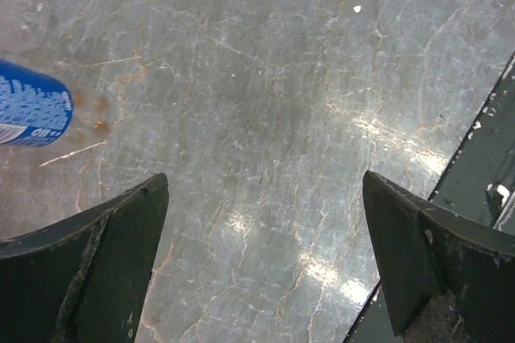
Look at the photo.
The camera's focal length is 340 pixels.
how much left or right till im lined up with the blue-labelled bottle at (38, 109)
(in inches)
Maybe 5.9 in to the left.
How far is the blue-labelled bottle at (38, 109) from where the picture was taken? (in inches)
It's 8.7 in away.
